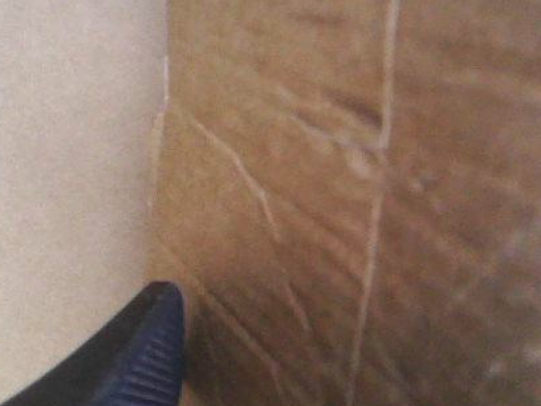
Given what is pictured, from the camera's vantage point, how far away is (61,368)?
0.090m

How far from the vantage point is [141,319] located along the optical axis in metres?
0.103

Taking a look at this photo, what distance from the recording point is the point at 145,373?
0.322 feet

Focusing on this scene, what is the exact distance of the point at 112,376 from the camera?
0.088m

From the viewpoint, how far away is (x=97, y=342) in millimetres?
97
